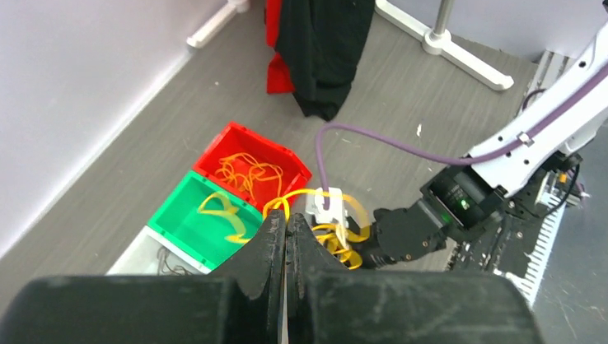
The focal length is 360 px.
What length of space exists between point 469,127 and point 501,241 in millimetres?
235

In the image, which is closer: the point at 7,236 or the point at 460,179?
the point at 460,179

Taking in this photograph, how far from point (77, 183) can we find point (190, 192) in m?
0.273

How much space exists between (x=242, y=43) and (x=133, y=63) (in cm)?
26.0

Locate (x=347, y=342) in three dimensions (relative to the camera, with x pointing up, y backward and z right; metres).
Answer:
(-0.015, -0.031, 0.004)

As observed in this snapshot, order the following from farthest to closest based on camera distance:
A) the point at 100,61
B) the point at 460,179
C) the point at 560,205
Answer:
the point at 100,61, the point at 560,205, the point at 460,179

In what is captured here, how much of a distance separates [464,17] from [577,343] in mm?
678

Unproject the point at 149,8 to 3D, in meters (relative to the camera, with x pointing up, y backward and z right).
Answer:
(0.339, -0.720, -0.320)

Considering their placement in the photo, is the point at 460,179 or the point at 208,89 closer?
the point at 460,179

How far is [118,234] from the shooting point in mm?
665

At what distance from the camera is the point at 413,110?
75.7cm

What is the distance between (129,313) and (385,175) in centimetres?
68.4

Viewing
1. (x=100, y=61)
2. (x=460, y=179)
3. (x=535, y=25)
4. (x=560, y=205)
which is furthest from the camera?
(x=535, y=25)

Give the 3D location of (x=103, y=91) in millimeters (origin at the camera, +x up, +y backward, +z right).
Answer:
(165, -709, -411)

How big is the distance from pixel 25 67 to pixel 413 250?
655mm

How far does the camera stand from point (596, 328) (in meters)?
0.560

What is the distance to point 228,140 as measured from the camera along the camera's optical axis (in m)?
0.676

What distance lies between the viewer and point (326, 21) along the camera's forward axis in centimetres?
66.1

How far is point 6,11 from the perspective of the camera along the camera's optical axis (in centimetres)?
50.8

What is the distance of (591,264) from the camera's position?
1.977 ft

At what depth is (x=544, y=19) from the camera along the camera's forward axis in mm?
751

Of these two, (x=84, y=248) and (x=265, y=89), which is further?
(x=265, y=89)

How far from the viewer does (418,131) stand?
2.407ft
